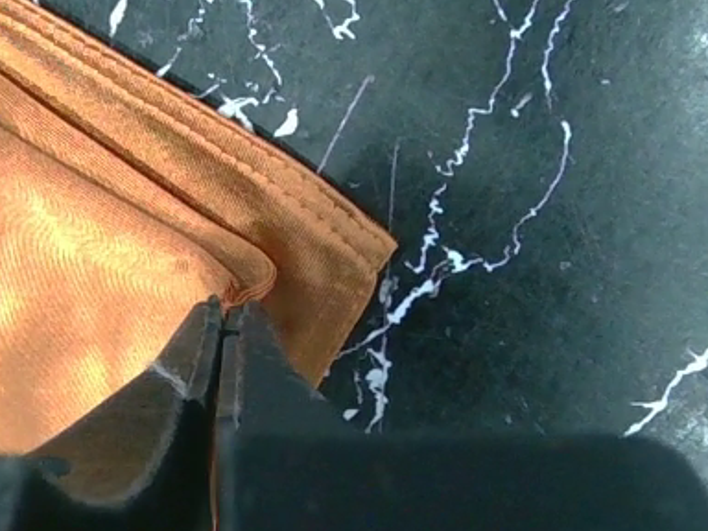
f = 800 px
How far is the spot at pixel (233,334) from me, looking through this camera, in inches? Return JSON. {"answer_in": 4.8}
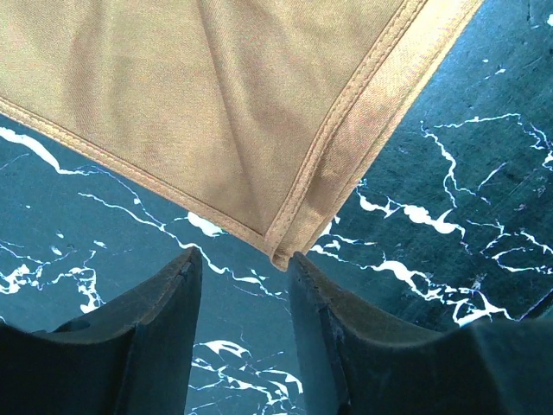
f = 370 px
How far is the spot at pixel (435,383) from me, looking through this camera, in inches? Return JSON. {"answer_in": 1.6}
